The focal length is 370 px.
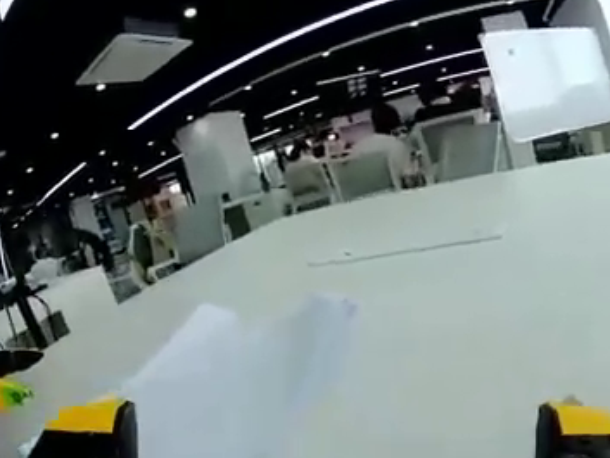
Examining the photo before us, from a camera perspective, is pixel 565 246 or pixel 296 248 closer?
pixel 565 246

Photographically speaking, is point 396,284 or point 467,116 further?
point 467,116

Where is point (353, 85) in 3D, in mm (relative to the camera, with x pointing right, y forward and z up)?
(399, 2965, 1243)

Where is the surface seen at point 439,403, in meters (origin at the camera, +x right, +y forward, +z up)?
(0.079, 0.190, -0.104)

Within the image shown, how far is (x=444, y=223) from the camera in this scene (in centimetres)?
57.3

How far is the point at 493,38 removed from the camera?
147.6 cm

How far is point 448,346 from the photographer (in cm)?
24.5

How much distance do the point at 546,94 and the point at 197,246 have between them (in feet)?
8.239

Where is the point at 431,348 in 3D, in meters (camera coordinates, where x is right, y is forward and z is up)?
(0.093, 0.251, -0.089)

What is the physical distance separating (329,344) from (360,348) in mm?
31

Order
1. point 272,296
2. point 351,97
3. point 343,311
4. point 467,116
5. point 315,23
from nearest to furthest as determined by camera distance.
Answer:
point 343,311 → point 272,296 → point 467,116 → point 351,97 → point 315,23

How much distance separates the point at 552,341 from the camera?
19.7 centimetres

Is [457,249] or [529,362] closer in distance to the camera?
[529,362]

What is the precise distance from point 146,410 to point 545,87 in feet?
6.831

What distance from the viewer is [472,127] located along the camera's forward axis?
1139 mm

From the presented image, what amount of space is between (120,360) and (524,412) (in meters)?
0.449

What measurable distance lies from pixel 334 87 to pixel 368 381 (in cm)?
299.6

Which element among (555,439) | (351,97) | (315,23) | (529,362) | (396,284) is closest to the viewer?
(555,439)

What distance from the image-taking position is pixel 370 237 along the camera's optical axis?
638mm

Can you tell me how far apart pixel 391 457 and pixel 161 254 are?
2749 mm

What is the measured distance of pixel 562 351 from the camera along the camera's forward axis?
7.21 inches

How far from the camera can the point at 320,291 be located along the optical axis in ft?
1.481

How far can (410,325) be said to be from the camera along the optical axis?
0.973 feet
